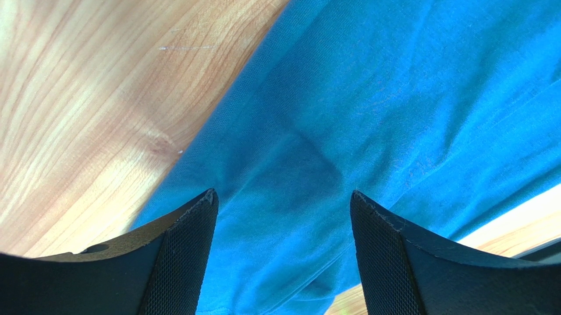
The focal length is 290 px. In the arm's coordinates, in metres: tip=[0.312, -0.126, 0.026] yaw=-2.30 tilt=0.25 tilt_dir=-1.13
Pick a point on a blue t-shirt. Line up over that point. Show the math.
Blue t-shirt: pixel (390, 102)
Spot straight below the gripper: (281, 181)
Gap right in the image ≈ 0.055 m
Gap up in the image ≈ 0.044 m
Image right, in the arm's axes = (cos(yaw), sin(yaw)) = (cos(-2.30), sin(-2.30)) = (-0.666, -0.746)
Image up, in the arm's axes = (-sin(yaw), cos(yaw)) = (0.746, -0.666)
Move = gap right · image right + gap up · image up = 0.055 · (-0.666, -0.746) + 0.044 · (0.746, -0.666) = (-0.004, -0.070) m
New position = tip + move = (0.312, -0.126) + (-0.004, -0.070) = (0.308, -0.196) m
Distance to move = √((-0.004)² + (-0.070)²) = 0.070 m
Lined up before the move (within 0.02 m)? 0.070 ≥ 0.02, so no
